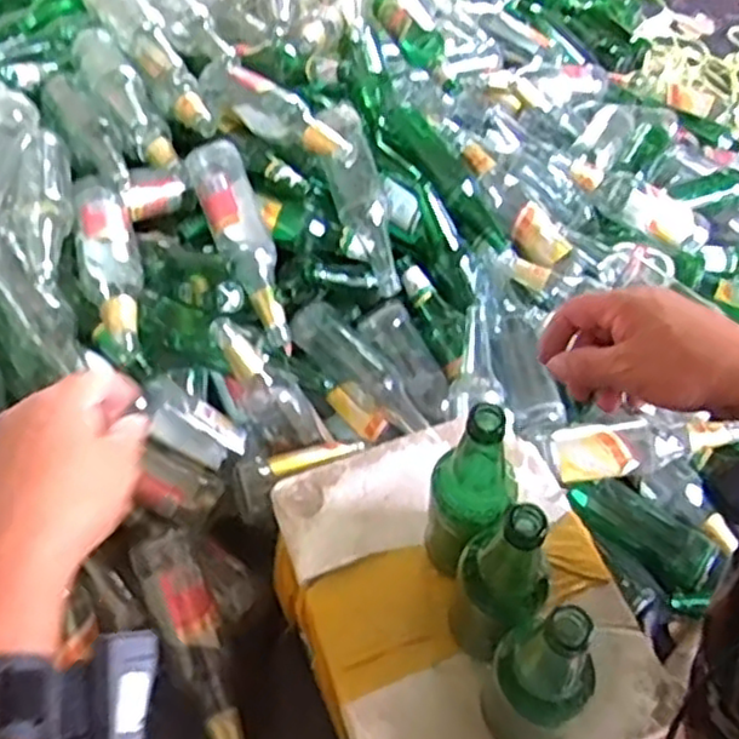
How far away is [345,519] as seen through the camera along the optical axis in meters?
0.76

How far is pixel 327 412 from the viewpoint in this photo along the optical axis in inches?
40.46

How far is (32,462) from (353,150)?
0.69m

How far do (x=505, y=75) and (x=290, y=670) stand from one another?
0.91 meters

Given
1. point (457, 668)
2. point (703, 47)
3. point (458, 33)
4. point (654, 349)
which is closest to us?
point (654, 349)

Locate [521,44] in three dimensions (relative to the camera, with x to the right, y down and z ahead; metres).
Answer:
(0.271, -0.578, 1.366)

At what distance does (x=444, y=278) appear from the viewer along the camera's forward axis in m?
1.08

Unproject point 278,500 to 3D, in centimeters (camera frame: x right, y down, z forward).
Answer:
(-8.8, 12.6, 77.7)

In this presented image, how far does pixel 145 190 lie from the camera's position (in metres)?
1.05

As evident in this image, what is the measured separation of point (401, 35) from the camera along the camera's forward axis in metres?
1.19

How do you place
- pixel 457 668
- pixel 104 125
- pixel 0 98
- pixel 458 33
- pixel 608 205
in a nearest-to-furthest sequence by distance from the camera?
pixel 457 668
pixel 0 98
pixel 104 125
pixel 608 205
pixel 458 33

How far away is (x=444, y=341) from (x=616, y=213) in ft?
1.04

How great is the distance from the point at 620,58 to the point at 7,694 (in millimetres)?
1526

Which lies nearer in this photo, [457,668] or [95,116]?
[457,668]

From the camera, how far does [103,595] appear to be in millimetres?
891

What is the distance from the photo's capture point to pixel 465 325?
1.01 meters

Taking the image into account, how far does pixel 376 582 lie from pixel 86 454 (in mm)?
373

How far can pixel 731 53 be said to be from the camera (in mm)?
1632

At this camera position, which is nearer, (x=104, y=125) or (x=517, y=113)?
(x=104, y=125)

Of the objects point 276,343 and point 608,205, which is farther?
point 608,205

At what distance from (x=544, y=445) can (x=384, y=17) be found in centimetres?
69.6

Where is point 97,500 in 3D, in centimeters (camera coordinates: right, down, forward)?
(-14.0, 6.7, 41.5)

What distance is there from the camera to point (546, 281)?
1056 mm
